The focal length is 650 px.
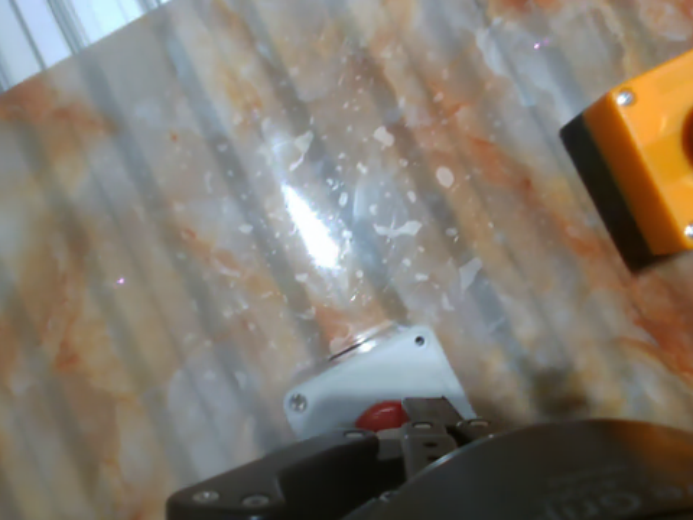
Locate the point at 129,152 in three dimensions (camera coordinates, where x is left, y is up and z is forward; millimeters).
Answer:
(117, 58, 349)

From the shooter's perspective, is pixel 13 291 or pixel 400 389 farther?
pixel 13 291

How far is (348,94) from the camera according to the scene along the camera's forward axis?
35.5 cm

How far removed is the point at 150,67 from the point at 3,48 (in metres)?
0.08

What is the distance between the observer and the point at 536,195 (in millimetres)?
354

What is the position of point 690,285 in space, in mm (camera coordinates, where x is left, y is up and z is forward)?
(-181, -13, 354)

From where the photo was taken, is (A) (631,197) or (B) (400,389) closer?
(B) (400,389)

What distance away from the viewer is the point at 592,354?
35.0cm

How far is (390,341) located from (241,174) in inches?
5.16

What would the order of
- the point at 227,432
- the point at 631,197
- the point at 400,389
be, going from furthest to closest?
the point at 227,432, the point at 631,197, the point at 400,389

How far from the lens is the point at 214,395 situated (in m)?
0.34

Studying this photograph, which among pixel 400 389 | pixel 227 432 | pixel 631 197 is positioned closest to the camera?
pixel 400 389

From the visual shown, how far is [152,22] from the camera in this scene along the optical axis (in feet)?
1.16

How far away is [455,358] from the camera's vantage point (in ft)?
1.14

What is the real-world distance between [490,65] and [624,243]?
119mm

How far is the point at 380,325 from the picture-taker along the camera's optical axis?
0.35 metres

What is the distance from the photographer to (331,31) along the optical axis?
357 mm

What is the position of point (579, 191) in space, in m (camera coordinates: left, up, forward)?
(-0.124, 0.037, 0.355)

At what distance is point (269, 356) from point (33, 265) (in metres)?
0.14

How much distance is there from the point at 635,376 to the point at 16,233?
1.104ft

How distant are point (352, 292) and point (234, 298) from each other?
6.3cm

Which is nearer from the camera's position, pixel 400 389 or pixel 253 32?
pixel 400 389

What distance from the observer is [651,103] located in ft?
0.96
